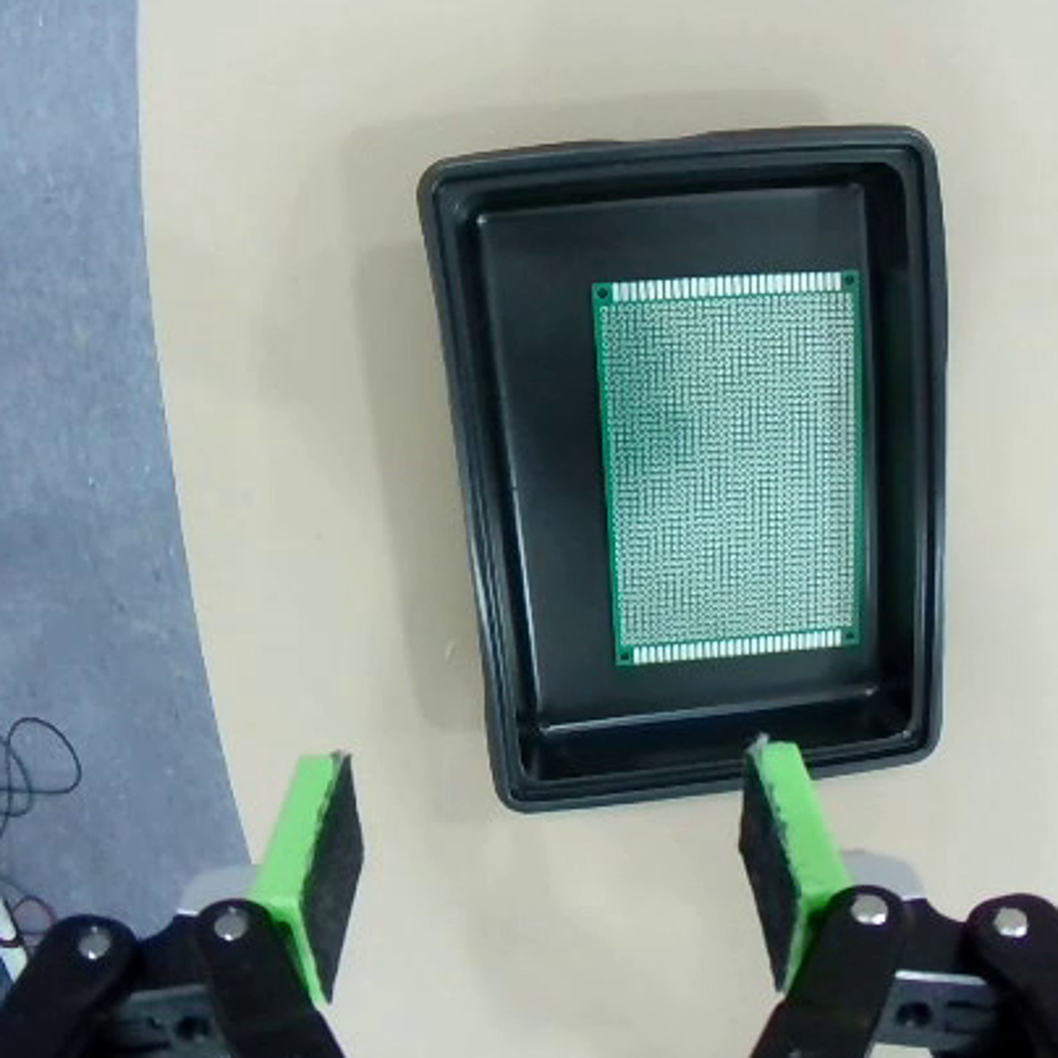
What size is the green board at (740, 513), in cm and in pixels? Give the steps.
Physical span ≈ 11.9 cm
Edges: (725, 275), (749, 654)
Span in pixels = √((749 - 725)² + (654 - 275)²) = 380 px
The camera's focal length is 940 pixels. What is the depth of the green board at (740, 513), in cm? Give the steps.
Distance = focal length × physical span / span in pixels = 940 × 11.9 / 380 = 29.4 cm
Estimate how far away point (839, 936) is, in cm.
9.3
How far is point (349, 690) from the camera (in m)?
0.303
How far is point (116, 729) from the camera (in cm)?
126.7
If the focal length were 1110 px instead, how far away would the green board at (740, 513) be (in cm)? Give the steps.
Distance = focal length × physical span / span in pixels = 1110 × 11.9 / 380 = 34.8 cm
